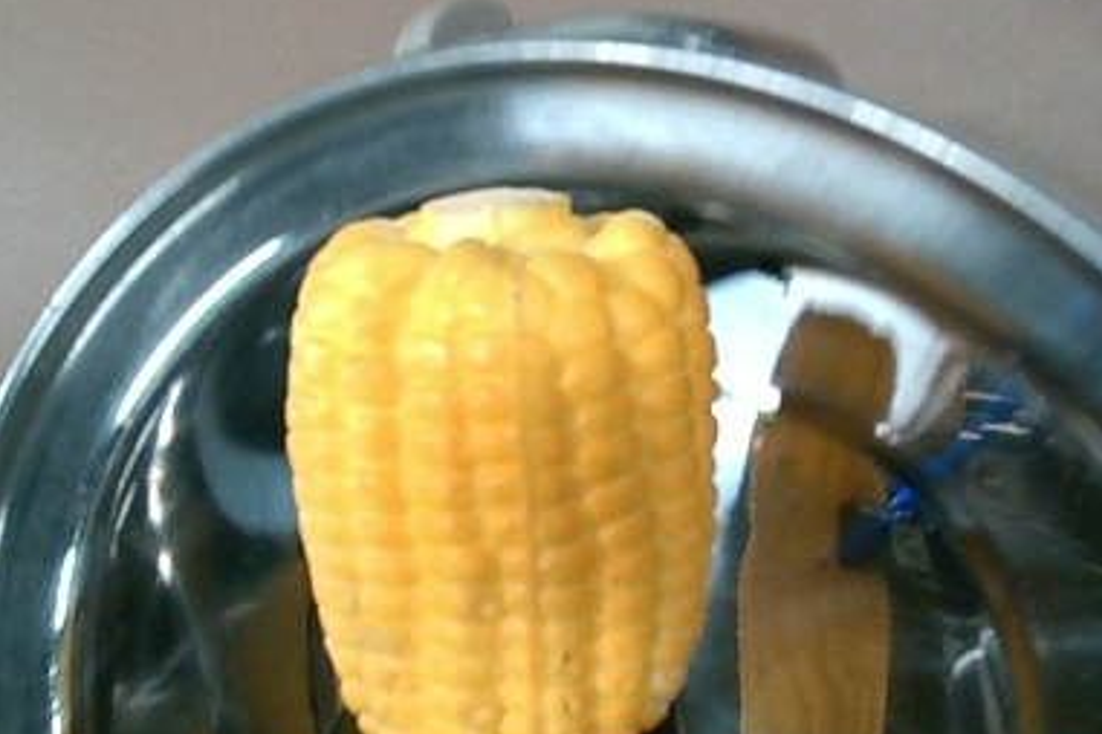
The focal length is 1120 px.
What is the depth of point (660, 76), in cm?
15.0
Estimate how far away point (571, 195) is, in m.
0.165
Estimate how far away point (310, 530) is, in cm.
12.0
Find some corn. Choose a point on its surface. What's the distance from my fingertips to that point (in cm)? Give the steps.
Where the fingertips would meet: pixel (529, 715), depth ≈ 16.4 cm
Corn: pixel (501, 348), depth ≈ 10.8 cm
Ahead = object depth - fingertip depth = 10.8 - 16.4 = -5.6 cm
Right of the fingertips ≈ 0.1 cm
Down from the fingertips ≈ -5.6 cm
Distance = √(ahead² + right² + down²) = √((-5.6)² + 0.1² + (-5.6)²) = 7.9 cm
